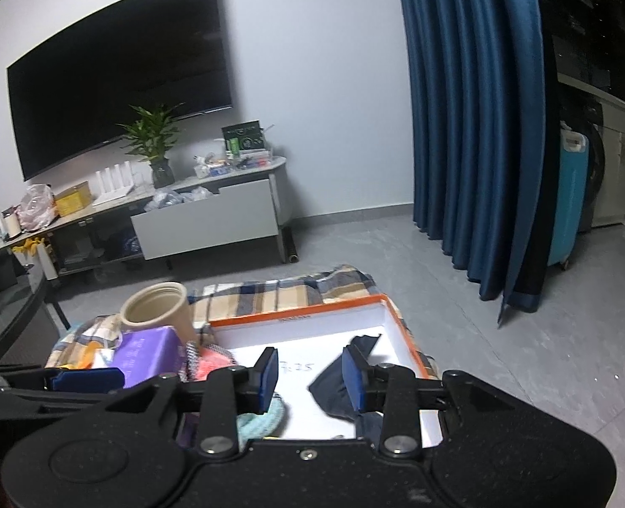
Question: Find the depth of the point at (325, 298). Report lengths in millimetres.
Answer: Approx. 475 mm

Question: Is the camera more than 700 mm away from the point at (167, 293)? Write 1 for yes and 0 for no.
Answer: 0

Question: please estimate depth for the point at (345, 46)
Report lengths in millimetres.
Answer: Approx. 1407 mm

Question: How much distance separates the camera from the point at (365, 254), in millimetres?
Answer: Approx. 1485 mm

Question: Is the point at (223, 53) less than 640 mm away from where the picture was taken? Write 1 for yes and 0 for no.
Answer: 0

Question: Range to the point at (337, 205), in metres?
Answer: Approx. 1.830 m

